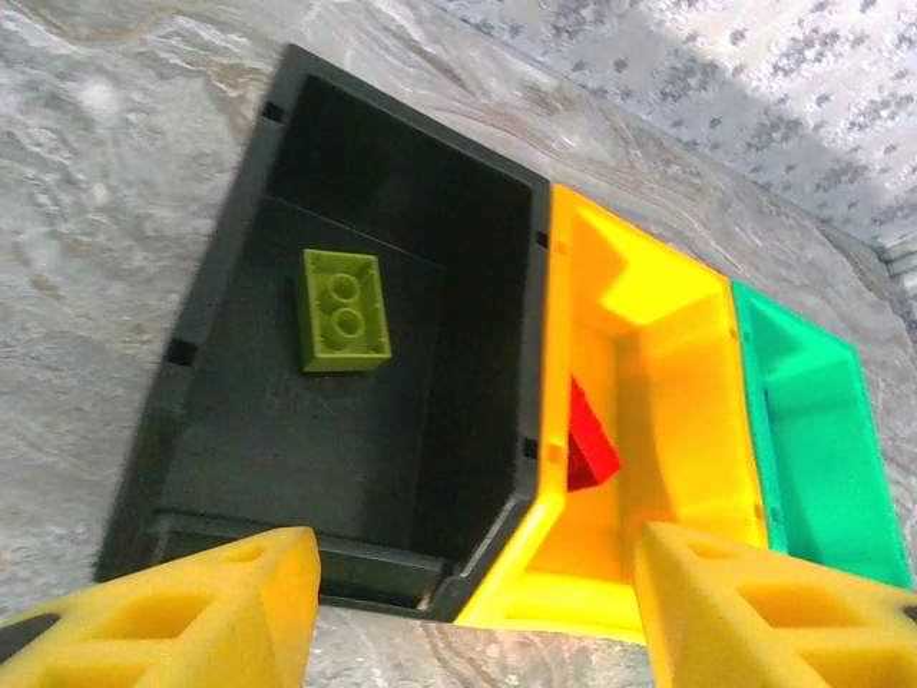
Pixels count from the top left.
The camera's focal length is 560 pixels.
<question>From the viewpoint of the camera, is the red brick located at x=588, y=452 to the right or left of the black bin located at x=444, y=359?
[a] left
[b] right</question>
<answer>[b] right</answer>
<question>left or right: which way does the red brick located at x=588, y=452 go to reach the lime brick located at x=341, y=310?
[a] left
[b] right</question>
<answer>[a] left</answer>
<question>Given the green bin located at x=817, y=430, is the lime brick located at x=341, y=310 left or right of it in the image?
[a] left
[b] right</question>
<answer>[a] left</answer>
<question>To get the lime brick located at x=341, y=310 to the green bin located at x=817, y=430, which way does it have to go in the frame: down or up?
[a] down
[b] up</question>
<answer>[a] down</answer>
